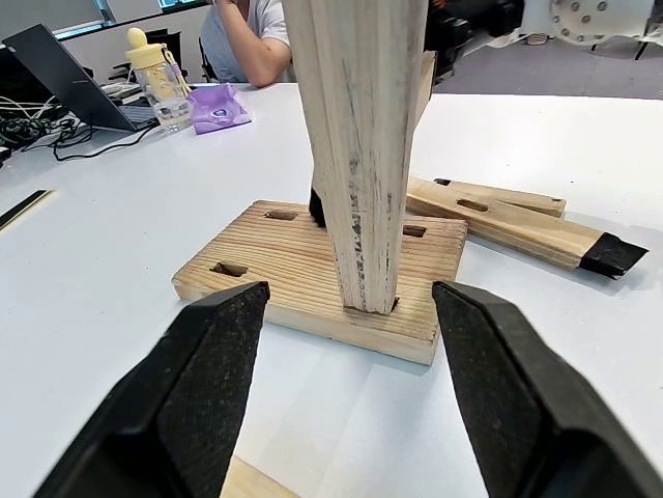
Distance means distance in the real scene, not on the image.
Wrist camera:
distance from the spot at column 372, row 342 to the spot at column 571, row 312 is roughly 14.3cm
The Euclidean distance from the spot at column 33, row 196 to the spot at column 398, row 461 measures 71.5cm.
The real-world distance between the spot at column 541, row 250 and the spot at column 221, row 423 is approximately 26.5cm.
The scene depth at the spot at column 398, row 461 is 16.0cm.
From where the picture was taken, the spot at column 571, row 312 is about 22.0cm away.
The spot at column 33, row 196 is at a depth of 54.1cm.
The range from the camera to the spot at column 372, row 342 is 20.1cm.
